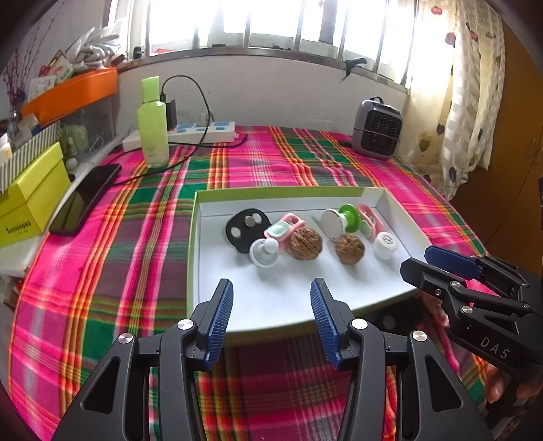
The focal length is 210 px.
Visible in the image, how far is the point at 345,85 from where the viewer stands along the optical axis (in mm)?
496

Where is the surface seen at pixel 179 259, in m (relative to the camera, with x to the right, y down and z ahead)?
(-0.087, 0.027, 0.183)

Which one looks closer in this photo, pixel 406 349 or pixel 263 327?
pixel 406 349

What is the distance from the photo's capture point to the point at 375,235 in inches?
8.94

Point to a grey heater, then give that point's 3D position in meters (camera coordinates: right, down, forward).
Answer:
[377,129], at (0.234, -0.223, 0.378)

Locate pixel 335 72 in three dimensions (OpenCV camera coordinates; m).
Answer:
(0.188, -0.466, 0.466)

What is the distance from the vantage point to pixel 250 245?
0.185 metres

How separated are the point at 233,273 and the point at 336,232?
110 millimetres

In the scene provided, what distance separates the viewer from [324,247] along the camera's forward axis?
211 mm

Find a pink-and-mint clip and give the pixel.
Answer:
(283, 228)

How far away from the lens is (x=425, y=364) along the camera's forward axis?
47 millimetres

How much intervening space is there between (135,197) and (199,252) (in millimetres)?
144

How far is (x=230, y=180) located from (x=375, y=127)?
1.108ft

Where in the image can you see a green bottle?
[153, 126]

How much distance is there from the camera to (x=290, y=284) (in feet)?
0.580

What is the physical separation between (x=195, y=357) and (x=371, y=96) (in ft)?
2.499

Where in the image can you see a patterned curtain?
[468, 88]

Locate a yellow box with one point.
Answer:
(31,204)

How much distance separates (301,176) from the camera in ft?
1.025

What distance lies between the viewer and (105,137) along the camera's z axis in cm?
38.4

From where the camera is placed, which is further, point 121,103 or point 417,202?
point 121,103

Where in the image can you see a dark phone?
(85, 200)

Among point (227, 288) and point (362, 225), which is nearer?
point (227, 288)
